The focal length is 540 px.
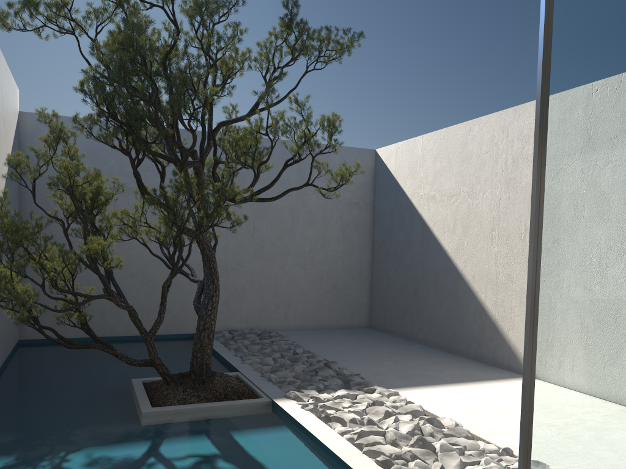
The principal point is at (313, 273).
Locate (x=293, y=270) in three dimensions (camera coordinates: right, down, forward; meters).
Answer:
(-0.29, -0.05, 7.91)

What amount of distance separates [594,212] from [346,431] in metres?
2.19

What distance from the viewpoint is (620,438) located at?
2253 mm

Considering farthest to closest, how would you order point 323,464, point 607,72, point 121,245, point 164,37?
point 121,245, point 164,37, point 323,464, point 607,72

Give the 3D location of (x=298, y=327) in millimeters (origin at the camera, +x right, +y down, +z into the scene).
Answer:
(-222, 790, 7997)

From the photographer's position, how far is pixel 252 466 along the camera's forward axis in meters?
3.15

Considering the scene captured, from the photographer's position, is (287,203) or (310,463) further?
(287,203)

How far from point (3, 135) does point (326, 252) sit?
4418mm

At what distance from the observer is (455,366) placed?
5.80 m

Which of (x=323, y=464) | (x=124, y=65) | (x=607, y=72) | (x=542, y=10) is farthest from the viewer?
(x=323, y=464)

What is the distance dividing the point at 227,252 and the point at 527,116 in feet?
13.6

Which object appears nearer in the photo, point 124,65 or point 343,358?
point 124,65

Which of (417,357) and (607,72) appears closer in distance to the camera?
(607,72)

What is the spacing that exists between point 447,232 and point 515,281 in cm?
127

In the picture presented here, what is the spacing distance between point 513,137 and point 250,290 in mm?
3979

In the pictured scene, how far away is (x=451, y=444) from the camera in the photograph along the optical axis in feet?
11.3

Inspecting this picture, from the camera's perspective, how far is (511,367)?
5.65 m

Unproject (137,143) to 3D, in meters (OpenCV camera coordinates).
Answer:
(-1.15, -0.85, 3.54)

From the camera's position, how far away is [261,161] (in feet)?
12.1

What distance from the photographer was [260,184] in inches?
301

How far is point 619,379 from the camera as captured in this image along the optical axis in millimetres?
2230

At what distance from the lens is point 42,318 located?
21.9 ft

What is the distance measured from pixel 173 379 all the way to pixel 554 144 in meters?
3.44
